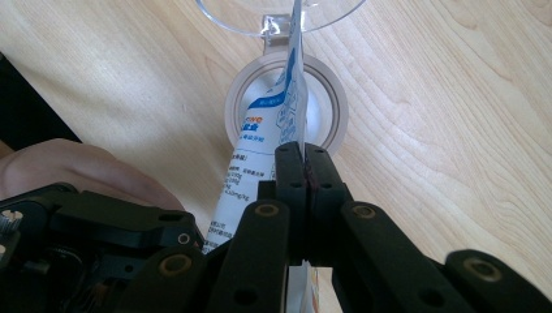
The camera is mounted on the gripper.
Of the white pouch at (261, 163) and the open jar at (337, 107), which lies nearer to the camera?
Answer:
the white pouch
Need to know the nearer one: point (146, 191) or point (219, 159).
Answer:
point (146, 191)
Of point (13, 166) and point (175, 38), which one is farther from the camera?
Answer:
point (175, 38)
Please give distance of point (146, 191) from the white pouch at (261, 163).
Answer:
7.6 cm
